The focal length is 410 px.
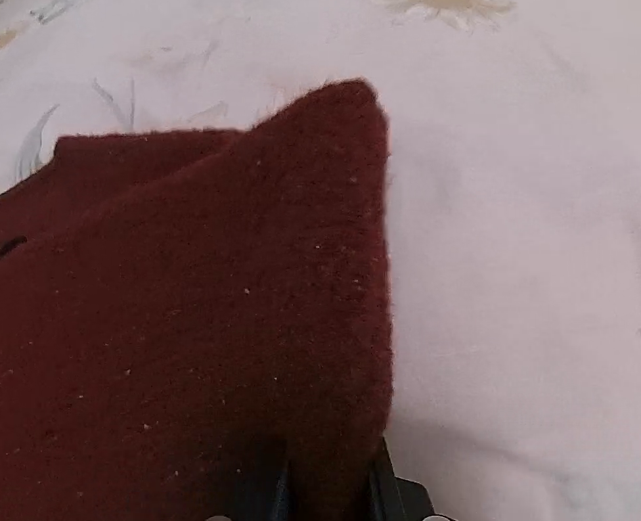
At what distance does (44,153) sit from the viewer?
204 mm

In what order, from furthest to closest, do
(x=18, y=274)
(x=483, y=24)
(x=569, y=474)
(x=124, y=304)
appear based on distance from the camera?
(x=483, y=24)
(x=18, y=274)
(x=124, y=304)
(x=569, y=474)

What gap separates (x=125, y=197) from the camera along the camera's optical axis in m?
0.150

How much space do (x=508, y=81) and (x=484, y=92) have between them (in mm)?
17

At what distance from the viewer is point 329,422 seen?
9.9 cm

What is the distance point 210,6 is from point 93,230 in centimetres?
19.7

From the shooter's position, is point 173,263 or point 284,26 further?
point 284,26

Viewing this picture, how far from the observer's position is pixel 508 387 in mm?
112

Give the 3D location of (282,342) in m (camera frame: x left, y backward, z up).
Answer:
(0.011, -0.110, -0.022)

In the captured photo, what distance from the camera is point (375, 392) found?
0.100 meters

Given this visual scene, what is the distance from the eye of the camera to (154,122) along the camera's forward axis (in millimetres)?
191

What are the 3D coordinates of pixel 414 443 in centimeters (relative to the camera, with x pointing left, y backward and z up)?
(-2.8, -11.0, -5.4)

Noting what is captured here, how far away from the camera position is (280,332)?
11.0 cm

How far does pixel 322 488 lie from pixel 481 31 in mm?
226

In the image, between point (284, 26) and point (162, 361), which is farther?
point (284, 26)

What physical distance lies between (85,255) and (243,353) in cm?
8.3

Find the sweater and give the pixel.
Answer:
[143,353]

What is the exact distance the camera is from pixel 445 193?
0.471 ft
